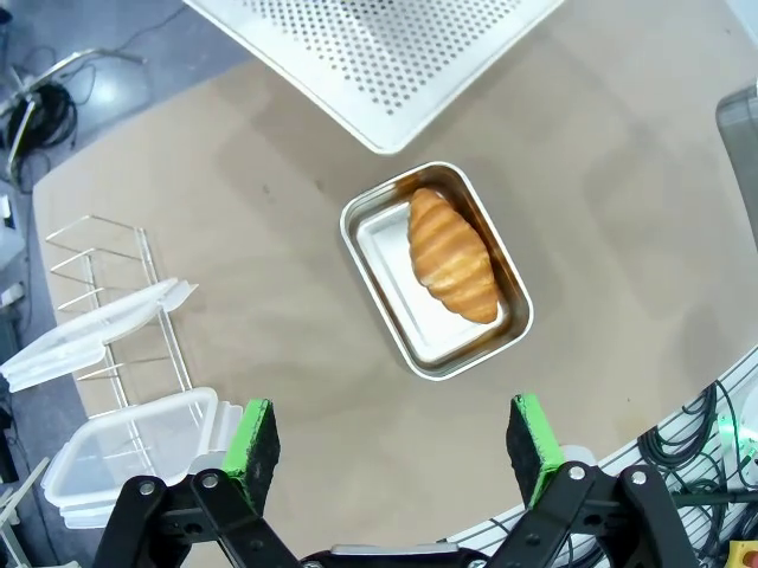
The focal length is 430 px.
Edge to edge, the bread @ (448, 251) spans 2.8 in.
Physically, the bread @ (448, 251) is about 4.8 in in length.
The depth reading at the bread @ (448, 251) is 15.4 in.
